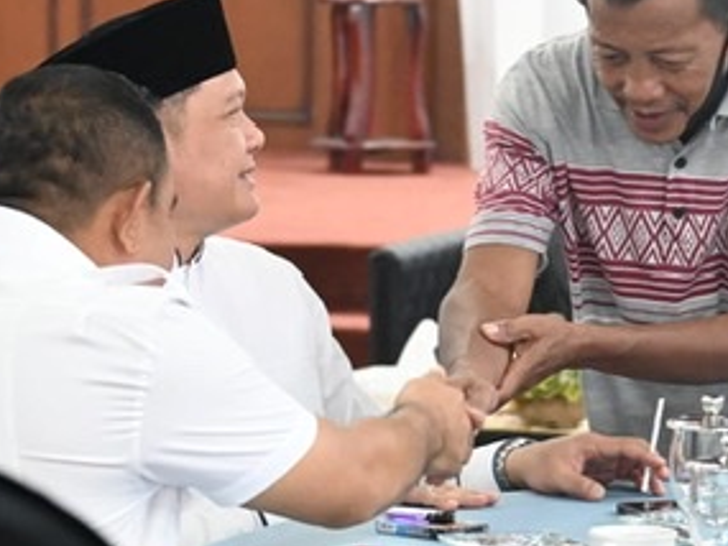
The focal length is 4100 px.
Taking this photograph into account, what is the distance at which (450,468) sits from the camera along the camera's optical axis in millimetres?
4333

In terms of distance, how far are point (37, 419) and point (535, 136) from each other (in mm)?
1731

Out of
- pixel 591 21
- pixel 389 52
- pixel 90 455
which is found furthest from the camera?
pixel 389 52

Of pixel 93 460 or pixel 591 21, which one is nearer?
pixel 93 460

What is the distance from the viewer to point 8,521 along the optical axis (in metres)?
1.22

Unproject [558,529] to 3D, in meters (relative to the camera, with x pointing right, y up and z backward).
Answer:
(0.22, -0.29, -4.63)

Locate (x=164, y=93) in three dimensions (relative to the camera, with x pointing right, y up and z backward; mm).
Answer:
(-231, 209, -4764)

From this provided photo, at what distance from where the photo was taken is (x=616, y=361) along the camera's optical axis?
5.06m

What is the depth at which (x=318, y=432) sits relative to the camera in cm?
402

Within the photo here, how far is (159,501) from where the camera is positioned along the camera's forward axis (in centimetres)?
394

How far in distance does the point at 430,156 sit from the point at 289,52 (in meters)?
0.69

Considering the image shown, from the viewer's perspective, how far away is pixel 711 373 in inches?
200

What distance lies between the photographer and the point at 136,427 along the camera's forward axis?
3.80m

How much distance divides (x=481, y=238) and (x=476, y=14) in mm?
8511

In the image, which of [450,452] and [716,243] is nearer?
[450,452]

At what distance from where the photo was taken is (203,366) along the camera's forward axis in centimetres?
382

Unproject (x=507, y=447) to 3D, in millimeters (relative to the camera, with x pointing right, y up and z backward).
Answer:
(175, -215, -5022)

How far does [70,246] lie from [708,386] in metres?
1.52

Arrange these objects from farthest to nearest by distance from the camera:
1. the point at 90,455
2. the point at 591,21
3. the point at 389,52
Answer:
1. the point at 389,52
2. the point at 591,21
3. the point at 90,455

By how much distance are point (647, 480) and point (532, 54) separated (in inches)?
29.5

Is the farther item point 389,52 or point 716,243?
point 389,52

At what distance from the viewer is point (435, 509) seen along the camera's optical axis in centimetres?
477

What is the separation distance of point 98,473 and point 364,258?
6.90 meters
